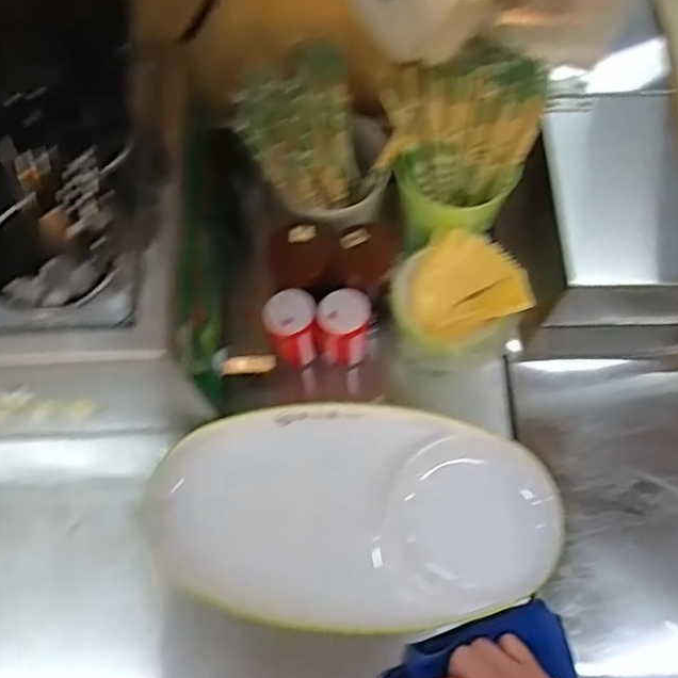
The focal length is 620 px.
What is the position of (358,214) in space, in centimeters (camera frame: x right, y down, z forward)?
(1.9, -11.7, 57.9)

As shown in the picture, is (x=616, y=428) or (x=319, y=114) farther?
(x=616, y=428)

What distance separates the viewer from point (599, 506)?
60.1cm

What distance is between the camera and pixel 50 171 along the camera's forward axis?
41.2cm

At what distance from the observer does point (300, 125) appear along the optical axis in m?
0.510

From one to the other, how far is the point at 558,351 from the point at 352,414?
0.315 metres

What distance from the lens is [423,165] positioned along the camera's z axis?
62.2 cm

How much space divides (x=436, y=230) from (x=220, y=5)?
0.902 ft

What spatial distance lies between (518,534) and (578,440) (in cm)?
13.7

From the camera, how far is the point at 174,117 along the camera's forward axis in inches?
19.74

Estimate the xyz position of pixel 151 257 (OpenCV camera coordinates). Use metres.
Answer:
(-0.137, -0.060, 0.452)

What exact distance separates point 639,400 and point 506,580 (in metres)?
0.237

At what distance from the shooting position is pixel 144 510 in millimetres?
582

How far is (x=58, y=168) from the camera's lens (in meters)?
0.415

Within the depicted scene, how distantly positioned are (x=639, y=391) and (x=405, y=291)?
26.5 cm

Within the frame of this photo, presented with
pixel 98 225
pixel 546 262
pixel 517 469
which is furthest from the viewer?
pixel 546 262

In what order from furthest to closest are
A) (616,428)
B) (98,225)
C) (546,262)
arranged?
(546,262), (616,428), (98,225)

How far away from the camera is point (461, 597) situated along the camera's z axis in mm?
546

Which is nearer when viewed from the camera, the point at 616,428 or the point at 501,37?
the point at 501,37

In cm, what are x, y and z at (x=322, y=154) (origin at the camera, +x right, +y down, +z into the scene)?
(-1.5, -16.3, 54.2)

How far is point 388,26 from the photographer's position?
50.0 cm

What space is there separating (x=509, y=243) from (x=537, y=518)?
1.069 ft

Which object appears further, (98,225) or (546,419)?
(546,419)
